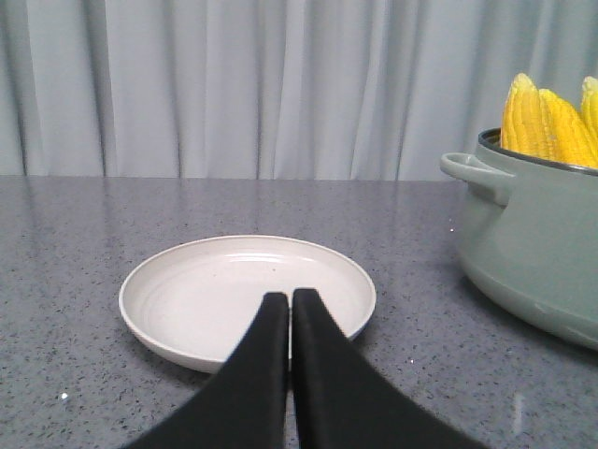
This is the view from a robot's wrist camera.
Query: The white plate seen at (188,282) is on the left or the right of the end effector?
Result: left
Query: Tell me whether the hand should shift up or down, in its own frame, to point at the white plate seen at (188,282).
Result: down
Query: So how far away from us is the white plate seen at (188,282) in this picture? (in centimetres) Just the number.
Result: 40.3
